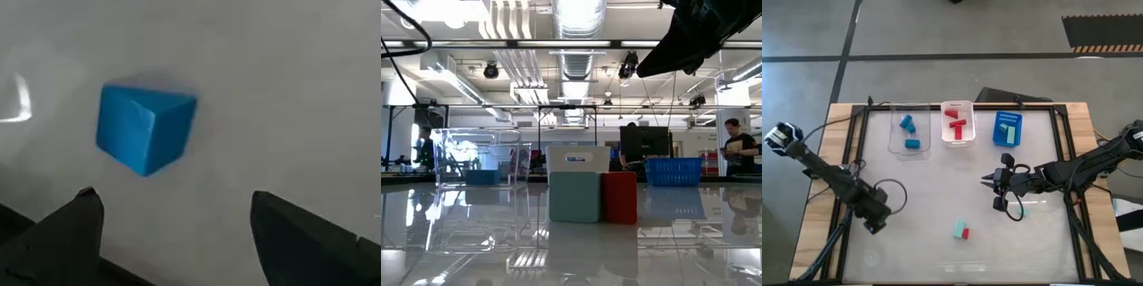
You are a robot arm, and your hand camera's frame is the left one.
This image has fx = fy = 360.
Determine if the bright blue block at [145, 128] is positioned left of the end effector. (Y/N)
Y.
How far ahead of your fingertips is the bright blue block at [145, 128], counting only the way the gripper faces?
Around 4.9 centimeters.
